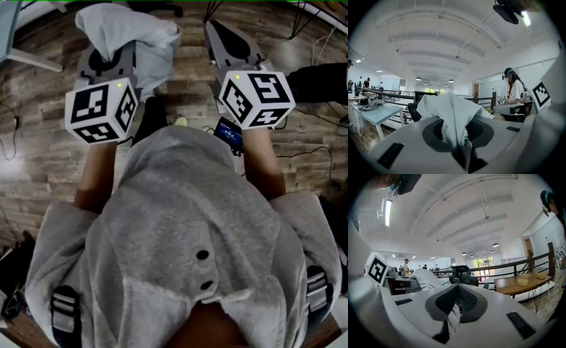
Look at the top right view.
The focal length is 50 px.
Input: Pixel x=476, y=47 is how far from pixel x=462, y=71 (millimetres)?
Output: 2887 mm
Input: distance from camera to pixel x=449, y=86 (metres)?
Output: 7.142 m
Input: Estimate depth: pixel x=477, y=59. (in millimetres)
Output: 3350 mm
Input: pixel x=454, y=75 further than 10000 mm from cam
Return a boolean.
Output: false
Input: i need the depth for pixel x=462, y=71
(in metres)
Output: 5.163 m
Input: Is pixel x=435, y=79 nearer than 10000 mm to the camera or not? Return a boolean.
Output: true
